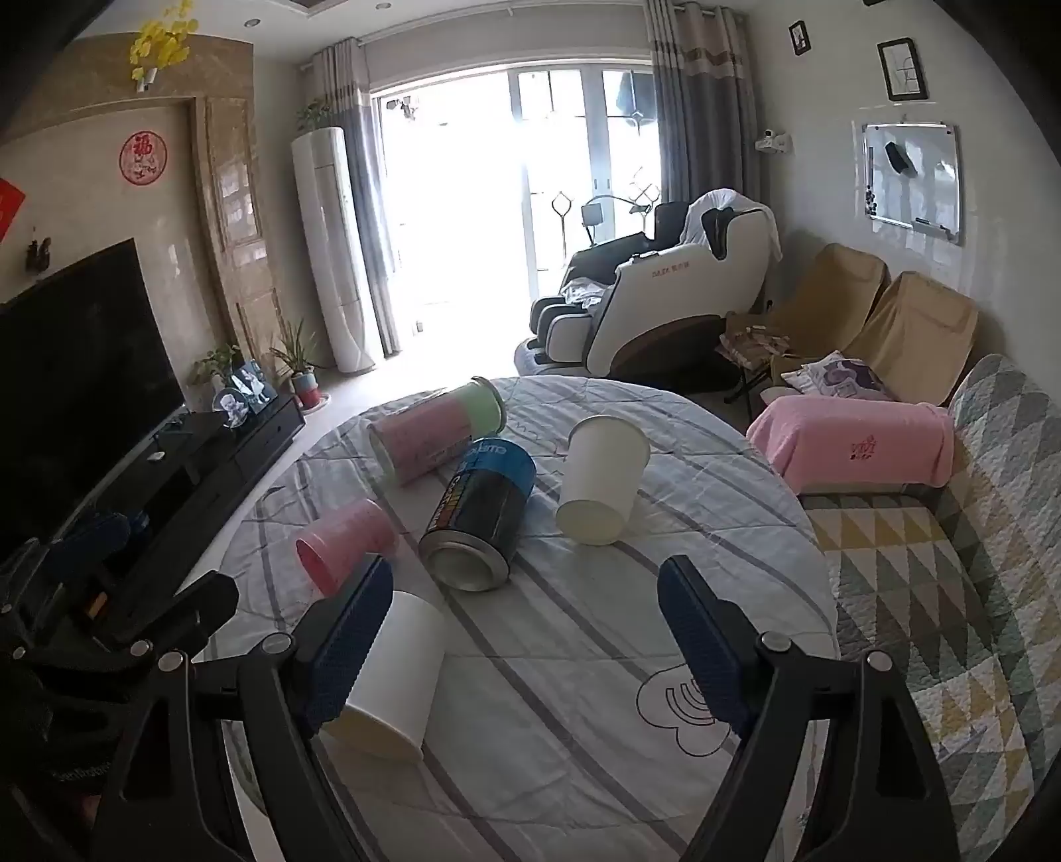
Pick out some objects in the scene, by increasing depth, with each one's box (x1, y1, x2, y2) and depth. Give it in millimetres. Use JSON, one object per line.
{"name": "white paper cup", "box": [324, 591, 445, 762], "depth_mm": 151}
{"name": "small pink cup", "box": [295, 499, 397, 597], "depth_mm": 249}
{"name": "black and blue can", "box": [418, 438, 536, 591], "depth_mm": 253}
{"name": "white paper cup", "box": [556, 414, 650, 545], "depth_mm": 309}
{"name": "brown folding chair", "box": [725, 243, 889, 418], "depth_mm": 1348}
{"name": "white massage chair", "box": [515, 202, 776, 389], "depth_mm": 1610}
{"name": "potted plant", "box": [189, 345, 239, 393], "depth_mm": 1615}
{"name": "white air conditioner", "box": [292, 127, 383, 373], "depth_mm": 1860}
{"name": "potted plant", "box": [271, 315, 321, 409], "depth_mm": 2136}

